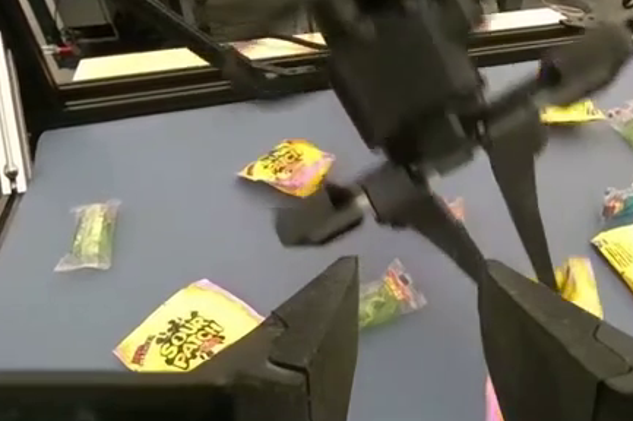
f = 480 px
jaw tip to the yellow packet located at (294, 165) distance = 33 centimeters
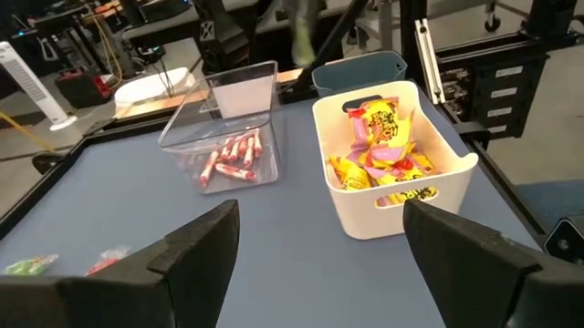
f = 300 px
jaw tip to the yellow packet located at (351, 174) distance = 23 centimeters
